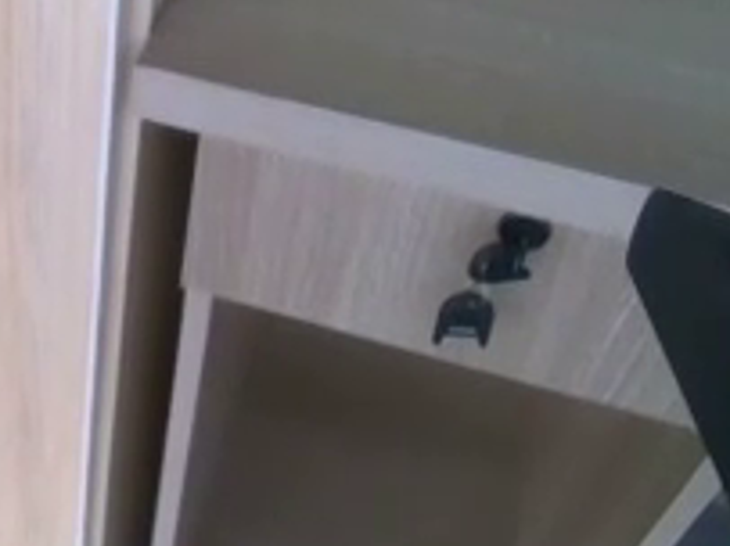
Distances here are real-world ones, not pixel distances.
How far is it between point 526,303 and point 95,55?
214 millimetres

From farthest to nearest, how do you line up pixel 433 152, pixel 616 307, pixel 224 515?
pixel 224 515 → pixel 616 307 → pixel 433 152

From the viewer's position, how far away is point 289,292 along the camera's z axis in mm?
567

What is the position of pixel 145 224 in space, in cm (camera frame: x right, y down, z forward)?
(-10.5, -2.2, 56.9)

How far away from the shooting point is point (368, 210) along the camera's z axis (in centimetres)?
52.1

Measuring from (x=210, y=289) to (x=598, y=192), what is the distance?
19.0 centimetres

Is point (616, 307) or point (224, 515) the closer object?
point (616, 307)

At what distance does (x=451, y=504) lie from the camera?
1.019m

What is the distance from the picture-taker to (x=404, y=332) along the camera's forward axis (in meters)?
0.572

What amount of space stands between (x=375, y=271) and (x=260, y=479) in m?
0.487

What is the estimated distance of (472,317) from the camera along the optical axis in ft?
1.715

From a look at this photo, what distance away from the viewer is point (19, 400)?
649 mm

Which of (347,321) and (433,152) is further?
(347,321)

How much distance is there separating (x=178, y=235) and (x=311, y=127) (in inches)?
6.70

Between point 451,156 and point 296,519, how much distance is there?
56.2 cm

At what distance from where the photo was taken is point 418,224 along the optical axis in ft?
1.709

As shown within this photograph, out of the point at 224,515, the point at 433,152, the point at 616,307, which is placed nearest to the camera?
the point at 433,152

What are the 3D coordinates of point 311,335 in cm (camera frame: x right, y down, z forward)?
(-5.1, 6.0, 109.7)

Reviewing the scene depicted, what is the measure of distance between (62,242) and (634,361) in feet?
0.857

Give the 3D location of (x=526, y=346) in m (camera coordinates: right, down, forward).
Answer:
(0.068, 0.035, 0.565)

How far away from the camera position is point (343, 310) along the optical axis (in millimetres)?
571

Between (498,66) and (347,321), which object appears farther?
(347,321)

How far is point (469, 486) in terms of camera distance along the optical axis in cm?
103.4
